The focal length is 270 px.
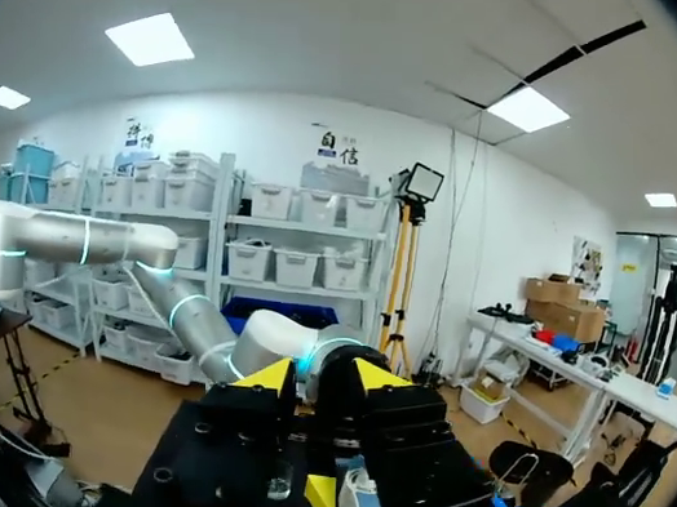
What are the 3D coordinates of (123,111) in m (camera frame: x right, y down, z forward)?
(-2.244, -1.548, 1.913)

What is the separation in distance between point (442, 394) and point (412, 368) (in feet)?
1.449

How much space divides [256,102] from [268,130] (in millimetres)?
335

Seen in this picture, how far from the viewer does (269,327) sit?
36.3cm

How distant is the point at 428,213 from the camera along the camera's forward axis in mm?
2505

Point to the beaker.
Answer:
(278, 484)

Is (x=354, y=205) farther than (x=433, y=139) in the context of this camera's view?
No

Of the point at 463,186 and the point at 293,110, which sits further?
the point at 463,186

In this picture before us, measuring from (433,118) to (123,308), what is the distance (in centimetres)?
331.3

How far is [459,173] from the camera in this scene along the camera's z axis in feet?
8.362

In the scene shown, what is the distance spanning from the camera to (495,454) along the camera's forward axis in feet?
2.950

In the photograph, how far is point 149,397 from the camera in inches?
55.54

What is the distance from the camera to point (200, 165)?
1.694 m

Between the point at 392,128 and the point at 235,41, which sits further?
the point at 392,128

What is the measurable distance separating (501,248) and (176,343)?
132.01 inches

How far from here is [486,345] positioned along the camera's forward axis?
2.344 metres

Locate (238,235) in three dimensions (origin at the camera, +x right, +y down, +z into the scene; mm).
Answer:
(-815, -152, 2121)

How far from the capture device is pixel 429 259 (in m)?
2.528
